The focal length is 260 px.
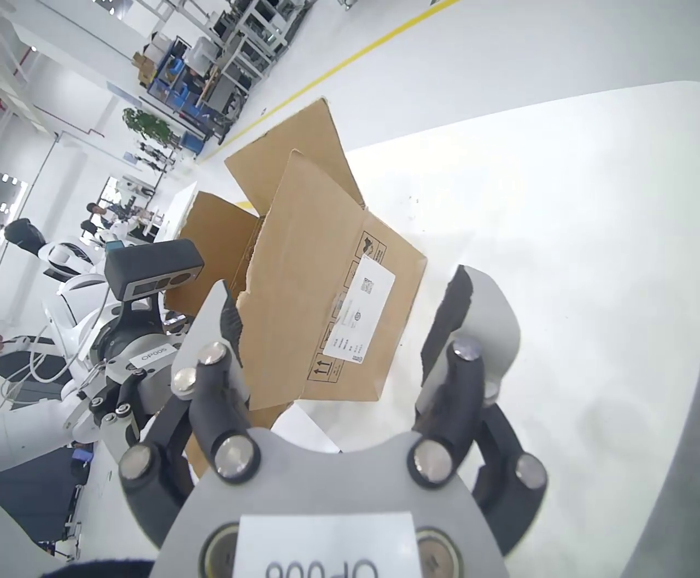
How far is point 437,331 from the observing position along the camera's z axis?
93mm

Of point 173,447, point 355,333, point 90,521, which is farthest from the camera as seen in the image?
point 90,521

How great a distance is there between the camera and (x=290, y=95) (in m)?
3.047

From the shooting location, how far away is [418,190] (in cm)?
46.4

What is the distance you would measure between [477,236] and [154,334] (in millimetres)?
405

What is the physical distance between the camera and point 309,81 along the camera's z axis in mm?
2772

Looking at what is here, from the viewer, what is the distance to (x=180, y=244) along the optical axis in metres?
0.225

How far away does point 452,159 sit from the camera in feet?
1.418

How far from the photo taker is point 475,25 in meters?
1.346

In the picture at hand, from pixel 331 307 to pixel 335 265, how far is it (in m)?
0.047

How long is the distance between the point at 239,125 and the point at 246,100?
0.721 meters

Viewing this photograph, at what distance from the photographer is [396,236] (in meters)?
0.342

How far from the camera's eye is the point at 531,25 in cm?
109.5

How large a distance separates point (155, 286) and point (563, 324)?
394 millimetres

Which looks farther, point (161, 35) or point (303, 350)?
point (161, 35)

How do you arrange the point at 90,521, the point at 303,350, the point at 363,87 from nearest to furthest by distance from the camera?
the point at 303,350 < the point at 363,87 < the point at 90,521

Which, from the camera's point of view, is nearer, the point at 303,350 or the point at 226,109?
the point at 303,350

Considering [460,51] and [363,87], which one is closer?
[460,51]

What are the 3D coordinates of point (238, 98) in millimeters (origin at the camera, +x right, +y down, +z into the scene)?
(-1893, -3289, 4670)

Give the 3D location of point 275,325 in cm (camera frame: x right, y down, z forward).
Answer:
(-6.1, 4.2, 23.9)

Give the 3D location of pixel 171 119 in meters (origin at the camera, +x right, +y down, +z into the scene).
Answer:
(-3.553, -3.325, 5.285)

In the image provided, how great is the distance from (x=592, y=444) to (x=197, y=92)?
21.593 feet

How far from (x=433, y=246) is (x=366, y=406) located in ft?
0.884
